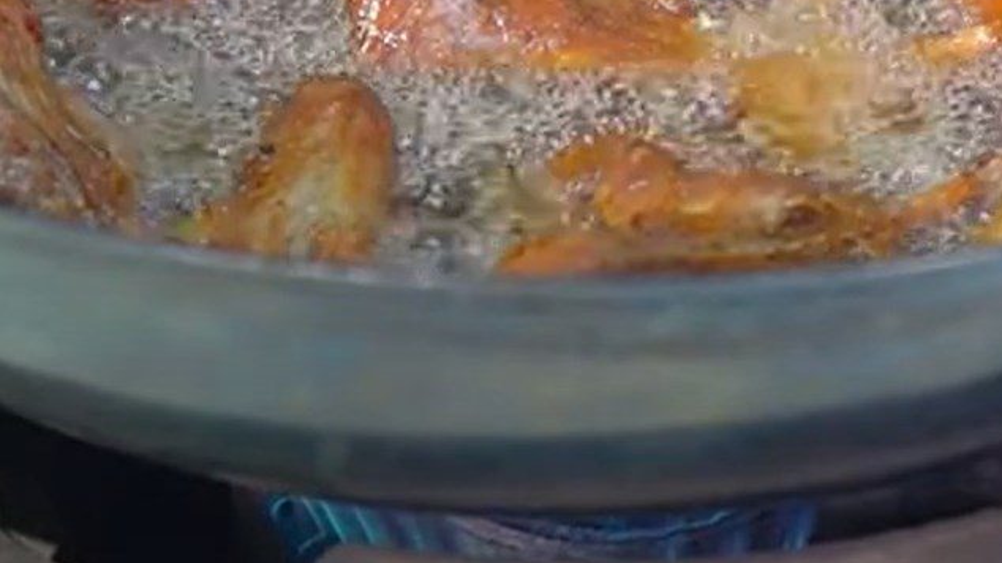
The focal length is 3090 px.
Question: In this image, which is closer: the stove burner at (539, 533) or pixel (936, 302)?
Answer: pixel (936, 302)

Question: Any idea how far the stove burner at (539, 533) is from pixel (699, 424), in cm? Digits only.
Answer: 10.8

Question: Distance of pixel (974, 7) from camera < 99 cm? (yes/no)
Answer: yes

